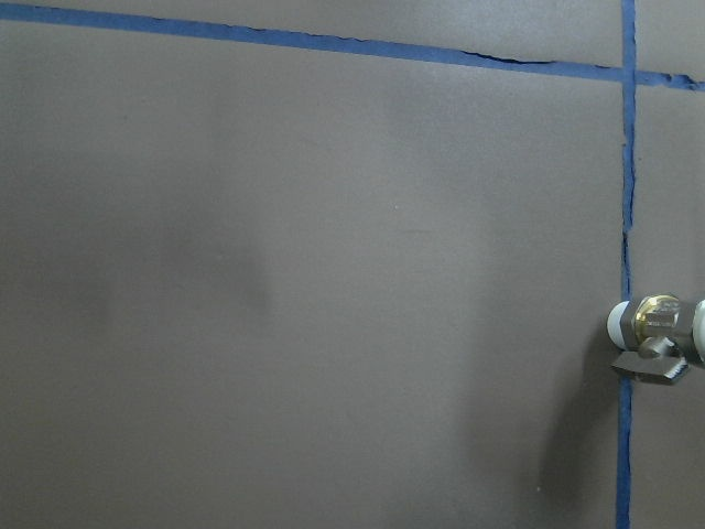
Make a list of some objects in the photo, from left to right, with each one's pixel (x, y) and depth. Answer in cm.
blue tape: [392, 47]; 32.4 cm
blue tape: [629, 31]; 34.6 cm
metal ball valve: [660, 336]; 27.8 cm
blue tape: [683, 82]; 34.8 cm

